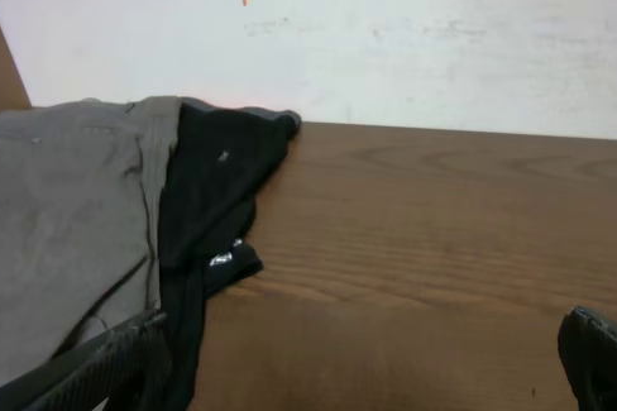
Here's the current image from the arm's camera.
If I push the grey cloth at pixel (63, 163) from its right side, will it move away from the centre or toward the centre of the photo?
away from the centre
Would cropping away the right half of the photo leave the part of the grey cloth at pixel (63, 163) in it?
yes
